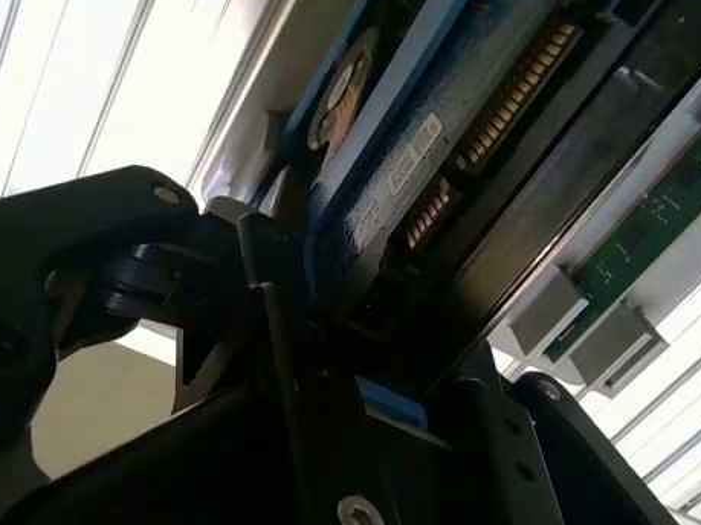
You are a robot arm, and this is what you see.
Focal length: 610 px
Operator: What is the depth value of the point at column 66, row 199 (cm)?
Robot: 9.2 cm.
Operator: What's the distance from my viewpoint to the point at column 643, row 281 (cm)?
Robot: 26.6 cm.
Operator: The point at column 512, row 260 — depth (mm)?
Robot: 97 mm.
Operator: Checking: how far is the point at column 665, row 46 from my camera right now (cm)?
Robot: 8.3 cm.
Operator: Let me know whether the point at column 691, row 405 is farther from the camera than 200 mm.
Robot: Yes.
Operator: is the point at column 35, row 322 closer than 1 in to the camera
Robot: No.
